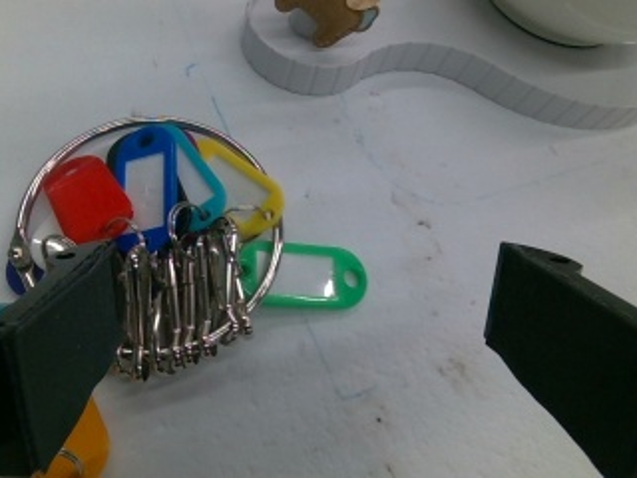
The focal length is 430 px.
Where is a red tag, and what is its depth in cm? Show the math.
Position in the image: (88, 202)
Endpoints: (56, 217), (120, 185)
Apparent size = sqrt((120 - 56)^2 + (217 - 185)^2) = 72 px
Actual size ≈ 2.2 cm
Distance from the camera = focal length * actual size / apparent size = 430 * 2.2 / 72 = 13.1 cm
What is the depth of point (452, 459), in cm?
13.6
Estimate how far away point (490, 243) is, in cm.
17.4
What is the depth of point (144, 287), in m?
0.130
